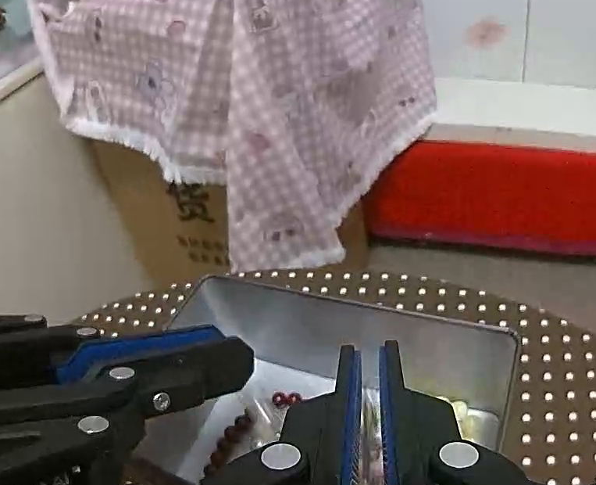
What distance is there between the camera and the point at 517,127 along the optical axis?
1.018 meters

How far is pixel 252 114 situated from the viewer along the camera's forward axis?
66.3 cm

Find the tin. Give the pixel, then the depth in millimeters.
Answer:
[311, 326], 216 millimeters

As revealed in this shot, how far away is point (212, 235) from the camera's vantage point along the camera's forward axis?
0.958 m

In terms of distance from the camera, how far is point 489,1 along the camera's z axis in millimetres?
1114

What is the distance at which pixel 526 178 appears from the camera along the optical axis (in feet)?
3.396

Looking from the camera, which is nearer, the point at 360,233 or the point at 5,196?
the point at 5,196

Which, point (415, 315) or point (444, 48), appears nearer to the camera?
point (415, 315)

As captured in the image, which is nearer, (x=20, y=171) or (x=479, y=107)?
(x=20, y=171)

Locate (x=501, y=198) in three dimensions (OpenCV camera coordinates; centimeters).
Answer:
(48.8, -10.8, 109.0)

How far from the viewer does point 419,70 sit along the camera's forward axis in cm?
109.3

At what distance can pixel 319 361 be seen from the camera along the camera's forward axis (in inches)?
9.28

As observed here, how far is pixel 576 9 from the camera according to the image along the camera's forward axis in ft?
3.365

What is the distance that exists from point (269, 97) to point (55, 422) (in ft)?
2.066

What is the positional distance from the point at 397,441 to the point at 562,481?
0.150m

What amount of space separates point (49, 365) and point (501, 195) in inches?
43.71

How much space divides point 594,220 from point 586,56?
47.6 cm

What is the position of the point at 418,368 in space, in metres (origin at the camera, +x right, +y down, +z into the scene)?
(0.053, 0.056, 0.205)
